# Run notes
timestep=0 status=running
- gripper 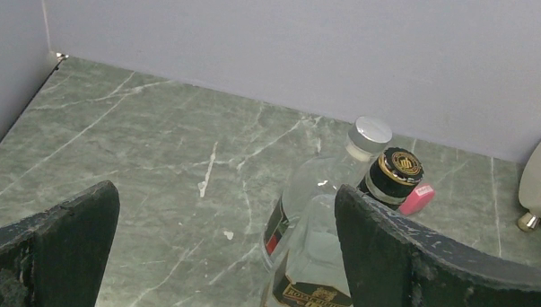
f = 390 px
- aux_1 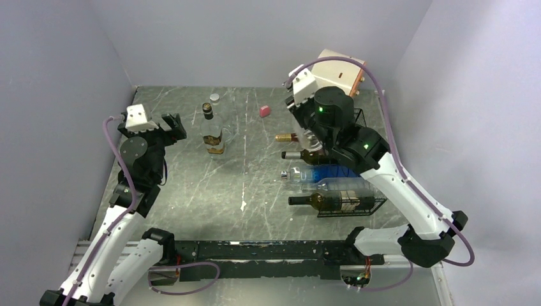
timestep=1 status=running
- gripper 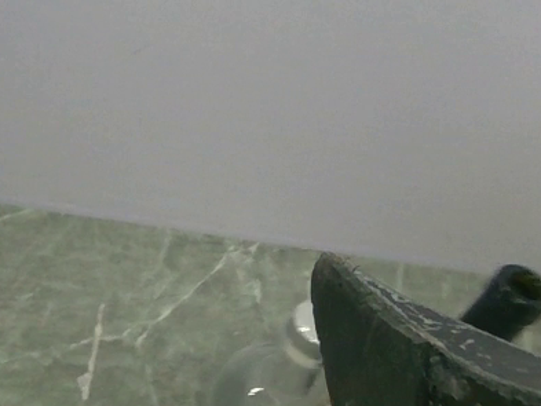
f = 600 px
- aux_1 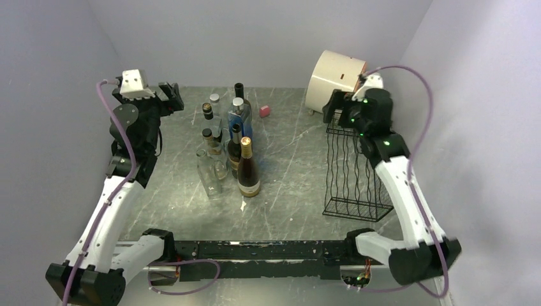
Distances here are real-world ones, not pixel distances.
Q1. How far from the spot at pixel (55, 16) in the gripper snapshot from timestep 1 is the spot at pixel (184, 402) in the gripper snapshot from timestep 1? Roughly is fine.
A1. Around 369 millimeters.

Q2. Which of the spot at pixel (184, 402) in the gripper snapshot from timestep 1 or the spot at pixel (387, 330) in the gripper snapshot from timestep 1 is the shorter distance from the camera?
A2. The spot at pixel (387, 330) in the gripper snapshot from timestep 1.

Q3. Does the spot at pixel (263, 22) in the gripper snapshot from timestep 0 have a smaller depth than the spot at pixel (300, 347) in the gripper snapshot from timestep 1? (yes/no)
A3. No.

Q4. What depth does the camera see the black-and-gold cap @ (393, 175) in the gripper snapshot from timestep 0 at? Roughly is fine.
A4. Around 239 millimeters.

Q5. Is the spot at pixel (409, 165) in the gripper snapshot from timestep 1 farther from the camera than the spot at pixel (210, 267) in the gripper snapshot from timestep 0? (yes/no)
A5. Yes.

